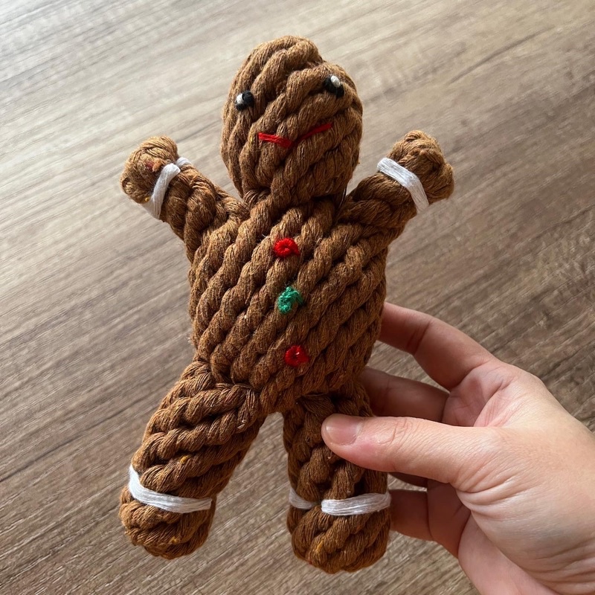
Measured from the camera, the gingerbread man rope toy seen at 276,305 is 288 millimeters away.
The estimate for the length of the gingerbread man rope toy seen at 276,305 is 180 millimeters.
